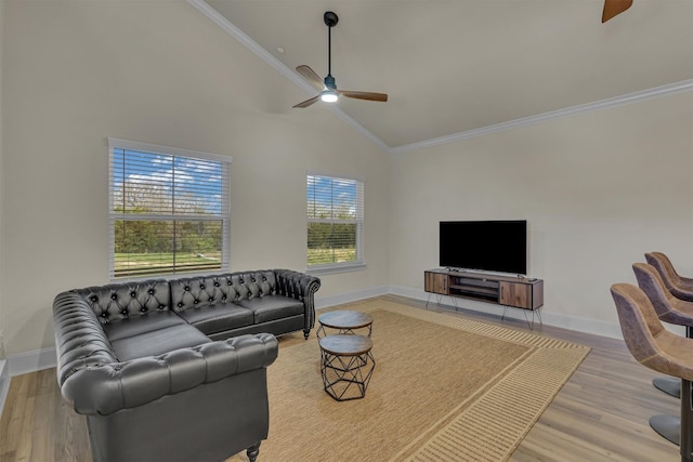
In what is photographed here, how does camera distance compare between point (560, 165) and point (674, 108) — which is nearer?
point (674, 108)

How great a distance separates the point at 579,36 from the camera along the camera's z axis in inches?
133

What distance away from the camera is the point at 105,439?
1422 millimetres

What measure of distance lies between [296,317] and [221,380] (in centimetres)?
231

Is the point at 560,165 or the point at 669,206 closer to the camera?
the point at 669,206

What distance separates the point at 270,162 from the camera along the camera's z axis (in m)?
5.01

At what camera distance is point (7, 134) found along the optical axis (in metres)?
3.10

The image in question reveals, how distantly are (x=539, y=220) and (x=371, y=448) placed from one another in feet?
13.6

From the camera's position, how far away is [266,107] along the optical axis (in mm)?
4953

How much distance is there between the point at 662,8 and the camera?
2.96 m

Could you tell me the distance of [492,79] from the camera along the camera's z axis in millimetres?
4262

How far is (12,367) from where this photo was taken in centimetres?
312

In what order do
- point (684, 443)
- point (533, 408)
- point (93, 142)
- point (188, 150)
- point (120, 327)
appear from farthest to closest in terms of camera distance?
point (188, 150) > point (93, 142) > point (120, 327) > point (533, 408) > point (684, 443)

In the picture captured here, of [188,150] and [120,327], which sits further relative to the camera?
[188,150]

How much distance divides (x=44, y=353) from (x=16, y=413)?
1.01 meters

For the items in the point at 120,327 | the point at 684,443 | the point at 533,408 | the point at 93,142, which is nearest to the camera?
the point at 684,443

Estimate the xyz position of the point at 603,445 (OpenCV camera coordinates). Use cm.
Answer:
(168, 140, 211)

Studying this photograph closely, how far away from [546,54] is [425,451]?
4197 millimetres

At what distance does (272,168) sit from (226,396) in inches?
151

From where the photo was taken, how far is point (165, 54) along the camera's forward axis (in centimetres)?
399

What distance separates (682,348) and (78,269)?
520 centimetres

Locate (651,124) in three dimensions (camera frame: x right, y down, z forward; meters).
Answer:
(3.71, -1.29, 3.92)

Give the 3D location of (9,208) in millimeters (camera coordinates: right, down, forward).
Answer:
(-3260, -220, 3115)
